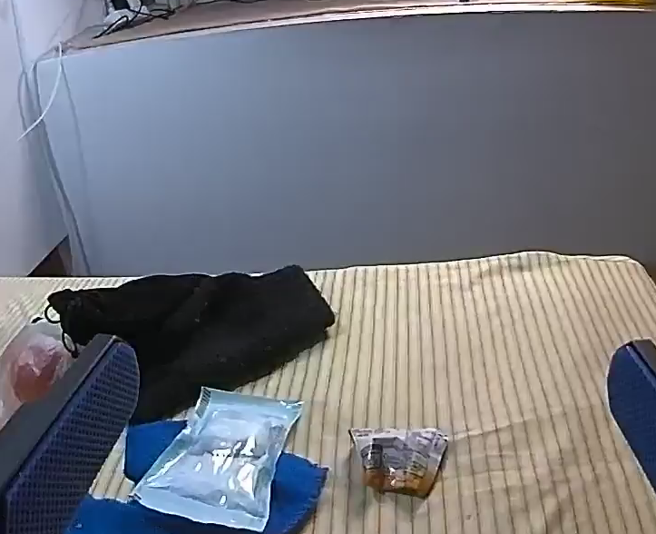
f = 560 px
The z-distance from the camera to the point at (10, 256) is seven hundred seventy-two millimetres.
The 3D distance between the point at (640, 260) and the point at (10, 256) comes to one thousand thirty-five millimetres.
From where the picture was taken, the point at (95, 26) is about nine hundred thirty-five millimetres away.
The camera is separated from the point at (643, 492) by two hundred sixty-nine millimetres.
